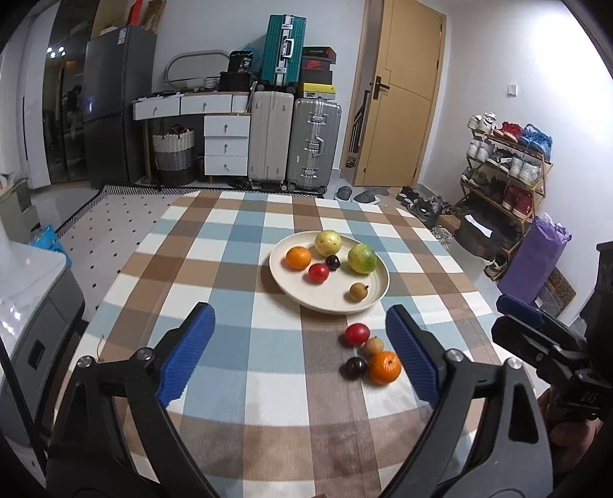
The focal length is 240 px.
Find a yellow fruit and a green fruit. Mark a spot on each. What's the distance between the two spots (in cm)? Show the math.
Yellow fruit: pixel (328, 242), depth: about 40.8 cm
Green fruit: pixel (361, 258), depth: about 38.3 cm
Offset in the image plane: about 6.0 cm
Depth offset = 40.8 - 38.3 = 2.5 cm
Distance = sqrt(offset in the image plane^2 + depth offset^2) = sqrt(6.0^2 + 2.5^2) = 6.5 cm
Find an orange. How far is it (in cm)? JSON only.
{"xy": [385, 367], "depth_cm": 22.7}
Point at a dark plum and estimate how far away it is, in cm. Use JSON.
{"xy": [354, 367], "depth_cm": 23.8}
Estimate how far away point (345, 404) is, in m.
0.21
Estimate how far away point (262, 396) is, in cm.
21.2
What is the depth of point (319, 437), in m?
0.18
